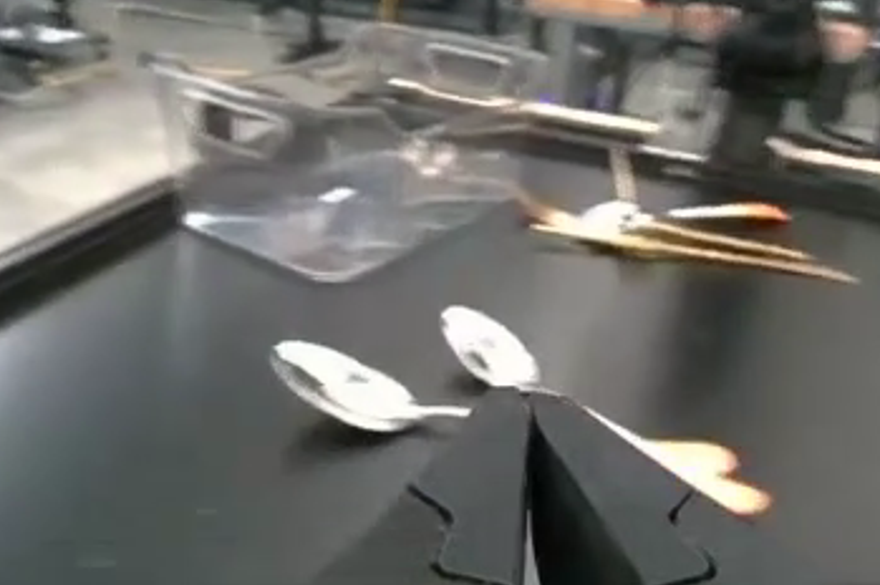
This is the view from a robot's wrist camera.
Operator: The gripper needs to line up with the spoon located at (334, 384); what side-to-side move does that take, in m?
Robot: 0.059 meters left
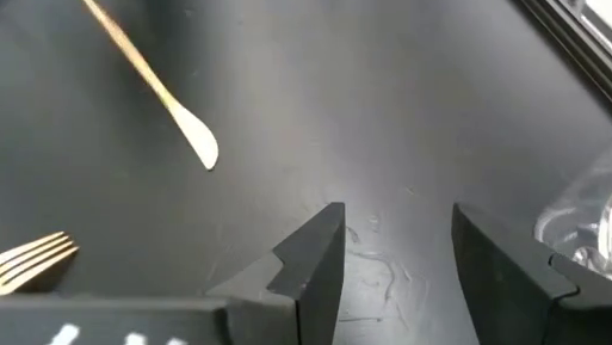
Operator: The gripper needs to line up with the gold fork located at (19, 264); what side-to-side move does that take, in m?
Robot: 0.213 meters left
